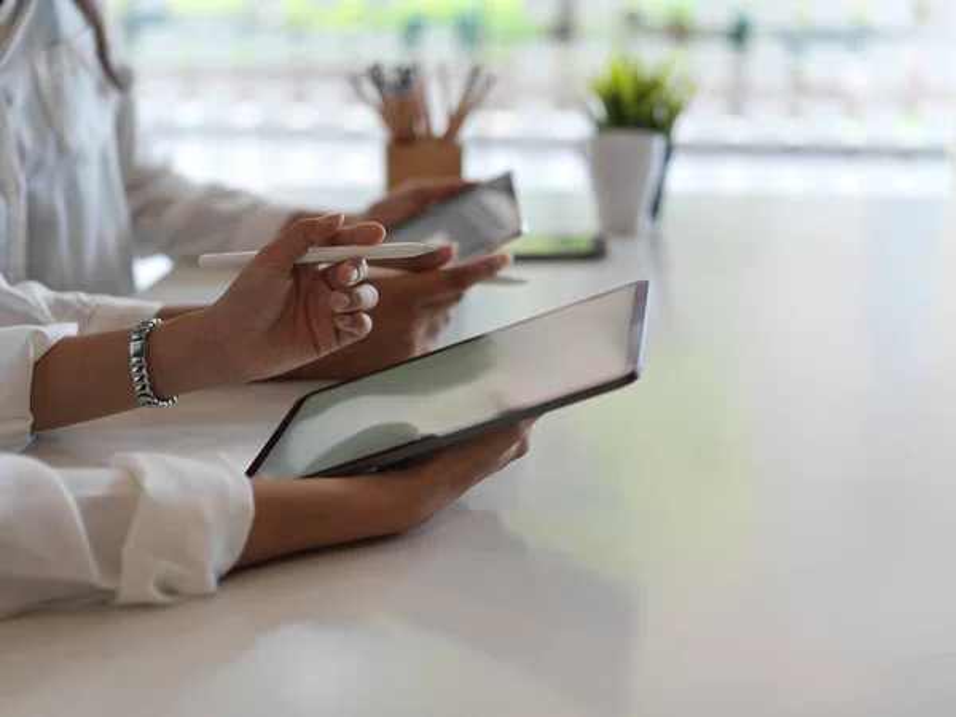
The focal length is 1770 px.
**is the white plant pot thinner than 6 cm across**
nope

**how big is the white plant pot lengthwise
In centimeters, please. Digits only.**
13.1

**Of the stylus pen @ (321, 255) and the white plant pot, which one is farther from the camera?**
white plant pot

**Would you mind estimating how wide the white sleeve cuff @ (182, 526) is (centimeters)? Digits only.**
9.2

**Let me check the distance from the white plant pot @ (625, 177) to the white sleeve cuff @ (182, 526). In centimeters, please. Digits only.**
130.7

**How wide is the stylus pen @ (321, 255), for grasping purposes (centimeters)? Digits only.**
0.8

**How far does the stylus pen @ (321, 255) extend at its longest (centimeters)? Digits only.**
15.4

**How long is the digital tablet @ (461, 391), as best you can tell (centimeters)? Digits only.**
27.0

